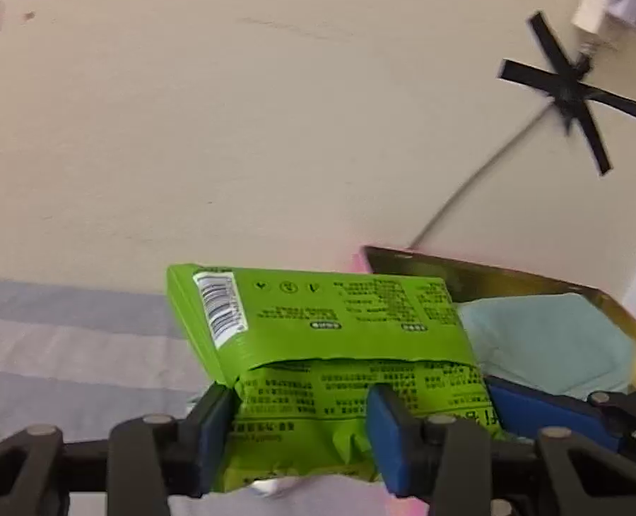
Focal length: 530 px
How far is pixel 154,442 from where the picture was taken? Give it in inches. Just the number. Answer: 3.6
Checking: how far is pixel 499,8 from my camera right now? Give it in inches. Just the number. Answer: 15.4
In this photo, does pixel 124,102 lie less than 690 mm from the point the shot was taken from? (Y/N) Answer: Y
